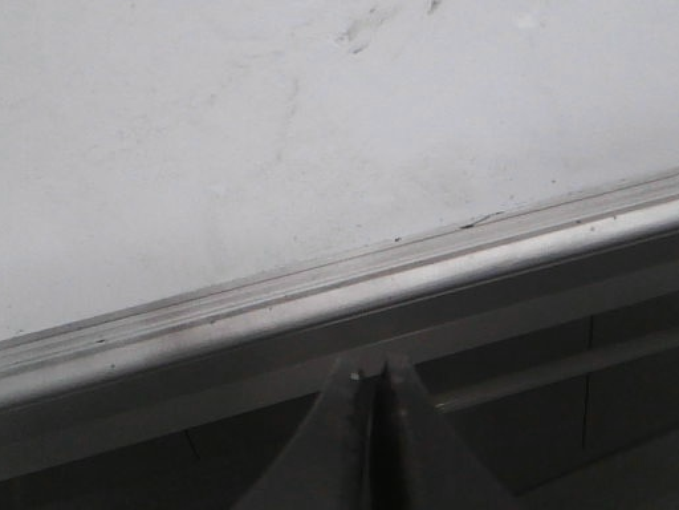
- Report the depth value at the spot at (612, 25). In cm, please. Digits only.
= 21.4
- From the camera, how far is the spot at (657, 226)? In cm, please. Digits only.
= 20.7
- the depth at the spot at (131, 191)? In cm, please. Digits only.
= 20.2
- What's the distance from my viewpoint to the spot at (275, 166)? In cm, please. Digits only.
= 20.5
- Please tell me the depth of the spot at (70, 178) as seen from the camera. In cm, please. Digits only.
= 20.1
